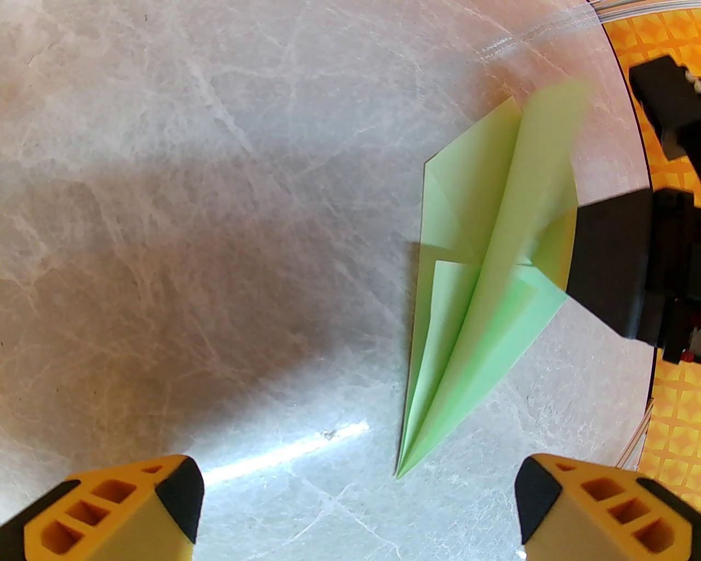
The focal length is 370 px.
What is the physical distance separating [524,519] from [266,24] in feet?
0.611

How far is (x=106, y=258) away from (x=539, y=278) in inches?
6.67

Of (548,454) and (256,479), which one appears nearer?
(548,454)

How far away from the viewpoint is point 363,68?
0.129 meters

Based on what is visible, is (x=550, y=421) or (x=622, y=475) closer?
(x=622, y=475)

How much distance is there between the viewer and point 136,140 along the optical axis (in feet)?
0.296

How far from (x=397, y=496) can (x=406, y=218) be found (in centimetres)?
12.3

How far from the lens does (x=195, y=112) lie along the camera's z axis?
9.9cm

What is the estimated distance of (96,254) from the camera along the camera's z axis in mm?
87

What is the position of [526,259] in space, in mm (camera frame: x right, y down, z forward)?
(81, -15, 152)

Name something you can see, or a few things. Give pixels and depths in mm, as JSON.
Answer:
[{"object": "paper plane", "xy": [471, 312], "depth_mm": 160}]

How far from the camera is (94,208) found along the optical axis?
8.6cm

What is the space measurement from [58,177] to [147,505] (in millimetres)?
94

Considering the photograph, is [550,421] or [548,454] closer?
[548,454]

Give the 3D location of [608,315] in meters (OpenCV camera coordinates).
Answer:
(0.106, 0.009, 0.120)

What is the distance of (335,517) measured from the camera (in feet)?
0.438

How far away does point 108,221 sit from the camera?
0.089 metres

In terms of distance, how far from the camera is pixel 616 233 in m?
0.119
